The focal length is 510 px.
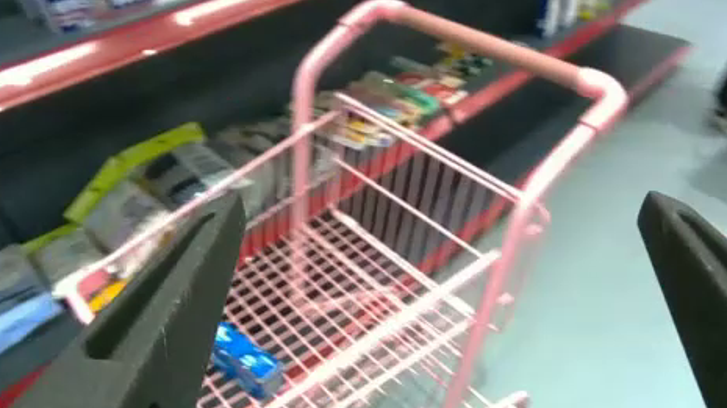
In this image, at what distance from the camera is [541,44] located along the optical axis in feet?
4.54

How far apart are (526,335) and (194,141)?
3.058ft

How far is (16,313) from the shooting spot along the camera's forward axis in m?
0.82

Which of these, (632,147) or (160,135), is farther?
(632,147)

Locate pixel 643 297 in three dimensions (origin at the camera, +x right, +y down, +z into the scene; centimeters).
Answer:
(79.2, 26.5, 136.6)

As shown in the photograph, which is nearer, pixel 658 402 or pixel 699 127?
pixel 658 402

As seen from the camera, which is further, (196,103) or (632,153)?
(632,153)

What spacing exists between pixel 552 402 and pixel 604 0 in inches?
46.97

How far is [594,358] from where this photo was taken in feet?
4.09

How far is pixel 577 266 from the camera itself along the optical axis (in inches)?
57.04

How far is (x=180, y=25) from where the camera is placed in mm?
691

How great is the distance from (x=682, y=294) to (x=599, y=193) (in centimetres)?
171.5

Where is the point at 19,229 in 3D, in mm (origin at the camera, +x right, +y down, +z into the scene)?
(-632, 48, 983)

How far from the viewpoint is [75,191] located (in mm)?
1015

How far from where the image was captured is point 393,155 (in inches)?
43.33

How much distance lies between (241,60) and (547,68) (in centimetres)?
69.4

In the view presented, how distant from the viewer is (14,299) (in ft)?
2.75
